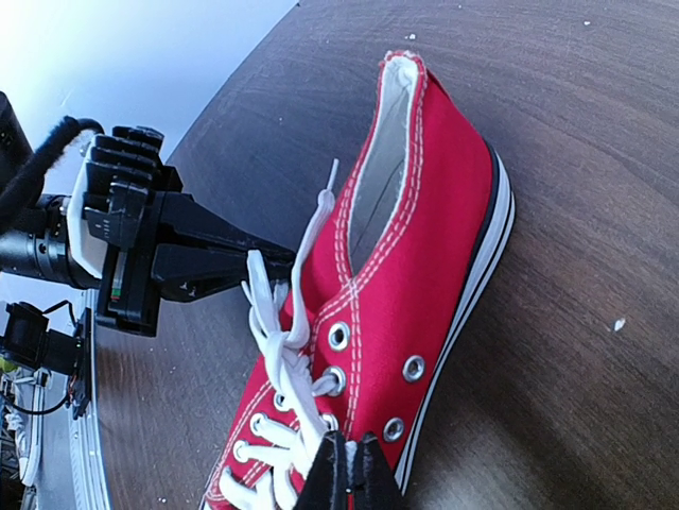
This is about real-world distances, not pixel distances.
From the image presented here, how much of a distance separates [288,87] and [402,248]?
0.306 m

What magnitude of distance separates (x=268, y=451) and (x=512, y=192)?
14.9cm

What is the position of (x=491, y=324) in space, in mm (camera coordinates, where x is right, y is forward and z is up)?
(59, 134, -29)

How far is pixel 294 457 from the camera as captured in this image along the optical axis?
0.110m

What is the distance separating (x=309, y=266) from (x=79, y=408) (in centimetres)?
48.0

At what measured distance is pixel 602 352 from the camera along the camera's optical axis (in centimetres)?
10.2

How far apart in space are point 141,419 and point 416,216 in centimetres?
31.3

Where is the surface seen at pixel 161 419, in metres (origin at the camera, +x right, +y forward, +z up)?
(-0.151, 0.250, -0.137)

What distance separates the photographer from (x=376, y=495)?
6.1cm

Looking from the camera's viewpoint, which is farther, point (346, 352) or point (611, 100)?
point (611, 100)

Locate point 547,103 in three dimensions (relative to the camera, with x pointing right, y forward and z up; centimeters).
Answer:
(10.4, 15.4, 7.6)

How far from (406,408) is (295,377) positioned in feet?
0.122

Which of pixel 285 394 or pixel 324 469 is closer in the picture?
pixel 324 469

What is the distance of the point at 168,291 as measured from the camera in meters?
0.185

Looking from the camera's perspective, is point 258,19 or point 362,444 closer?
point 362,444

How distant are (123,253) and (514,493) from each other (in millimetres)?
204

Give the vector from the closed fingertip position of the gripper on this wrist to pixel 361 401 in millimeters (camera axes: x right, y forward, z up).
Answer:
(3, 10, 10)

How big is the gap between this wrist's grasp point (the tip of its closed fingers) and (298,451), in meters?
0.027

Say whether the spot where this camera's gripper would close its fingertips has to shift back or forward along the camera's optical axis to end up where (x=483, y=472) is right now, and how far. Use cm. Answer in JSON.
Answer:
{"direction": "forward", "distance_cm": 1.8}

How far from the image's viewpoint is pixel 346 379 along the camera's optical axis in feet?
0.351

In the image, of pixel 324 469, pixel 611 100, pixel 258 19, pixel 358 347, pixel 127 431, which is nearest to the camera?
pixel 324 469

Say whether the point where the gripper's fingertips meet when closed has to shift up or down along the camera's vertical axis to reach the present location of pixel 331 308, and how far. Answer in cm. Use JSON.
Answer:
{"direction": "up", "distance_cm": 3.6}

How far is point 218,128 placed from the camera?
427 millimetres

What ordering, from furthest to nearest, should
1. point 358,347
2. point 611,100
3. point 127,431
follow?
1. point 127,431
2. point 611,100
3. point 358,347

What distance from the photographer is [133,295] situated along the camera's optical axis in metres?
0.157

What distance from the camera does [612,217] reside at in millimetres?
117

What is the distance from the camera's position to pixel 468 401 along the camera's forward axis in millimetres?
127
